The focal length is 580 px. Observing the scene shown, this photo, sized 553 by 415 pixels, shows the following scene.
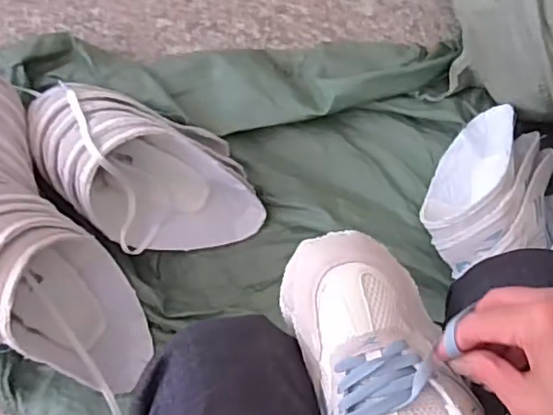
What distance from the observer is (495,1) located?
73.8 cm

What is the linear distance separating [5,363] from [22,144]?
26.4 cm

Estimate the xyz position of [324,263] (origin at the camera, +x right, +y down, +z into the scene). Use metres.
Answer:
(0.034, 0.038, 0.392)

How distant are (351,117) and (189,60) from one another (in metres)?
0.228

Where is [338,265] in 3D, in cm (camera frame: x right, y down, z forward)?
(4.2, 3.9, 38.7)

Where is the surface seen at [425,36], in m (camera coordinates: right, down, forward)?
(0.231, -0.251, 0.910)

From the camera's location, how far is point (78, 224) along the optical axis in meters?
0.779

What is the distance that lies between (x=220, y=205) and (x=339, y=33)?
0.317 m

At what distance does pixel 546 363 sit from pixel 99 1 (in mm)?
878

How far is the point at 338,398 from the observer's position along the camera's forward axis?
360 millimetres

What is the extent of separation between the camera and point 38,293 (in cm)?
72.9

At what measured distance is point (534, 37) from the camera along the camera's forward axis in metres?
0.706

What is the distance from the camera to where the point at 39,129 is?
2.601 feet

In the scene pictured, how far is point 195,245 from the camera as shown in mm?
834

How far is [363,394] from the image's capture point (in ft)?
1.163

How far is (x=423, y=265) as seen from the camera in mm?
776

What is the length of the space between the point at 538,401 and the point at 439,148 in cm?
60.1
